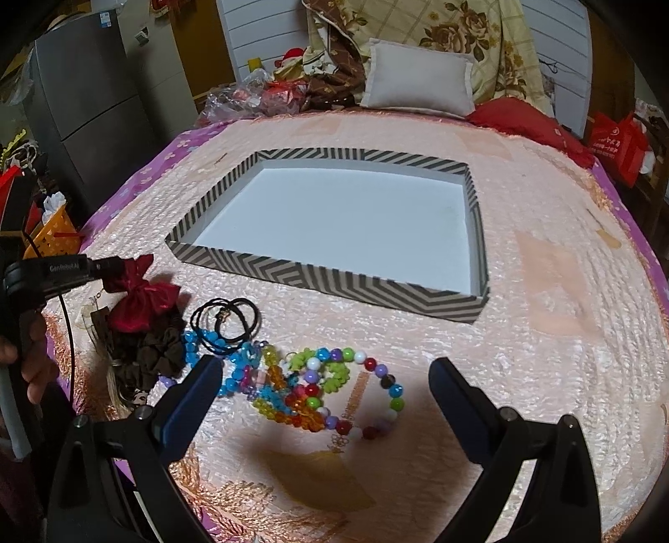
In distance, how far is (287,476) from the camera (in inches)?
5.30

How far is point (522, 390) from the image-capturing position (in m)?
0.14

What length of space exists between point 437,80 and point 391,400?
990mm

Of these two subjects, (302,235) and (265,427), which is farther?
(302,235)

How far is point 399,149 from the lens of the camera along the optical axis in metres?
0.40

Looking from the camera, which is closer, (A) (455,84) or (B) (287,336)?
(B) (287,336)

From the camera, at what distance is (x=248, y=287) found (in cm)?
24.1

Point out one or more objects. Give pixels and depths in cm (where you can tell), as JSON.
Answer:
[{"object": "pink quilted bedspread", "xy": [544, 334]}, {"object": "blue bead bracelet", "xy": [190, 347]}, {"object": "shallow striped box", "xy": [335, 274], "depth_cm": 18.9}, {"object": "red scrunchie", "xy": [142, 299], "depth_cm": 19.2}, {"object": "orange basket", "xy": [54, 230]}, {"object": "brown scrunchie", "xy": [146, 353], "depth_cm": 18.3}]

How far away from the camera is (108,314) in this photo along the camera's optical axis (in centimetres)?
18.7

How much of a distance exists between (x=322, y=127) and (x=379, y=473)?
24.77 inches

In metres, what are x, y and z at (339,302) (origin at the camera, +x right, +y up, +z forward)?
(0.014, -0.014, 0.215)

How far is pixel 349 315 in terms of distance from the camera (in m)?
0.21

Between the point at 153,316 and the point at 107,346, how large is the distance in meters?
0.06

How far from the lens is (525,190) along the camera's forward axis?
0.954ft

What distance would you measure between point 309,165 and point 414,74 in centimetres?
72.2

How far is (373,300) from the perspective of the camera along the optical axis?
0.658 ft

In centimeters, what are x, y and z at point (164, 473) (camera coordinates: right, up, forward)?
(-3.8, -4.6, 4.0)

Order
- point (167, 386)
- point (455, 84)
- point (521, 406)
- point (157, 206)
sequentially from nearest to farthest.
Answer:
point (521, 406)
point (167, 386)
point (157, 206)
point (455, 84)
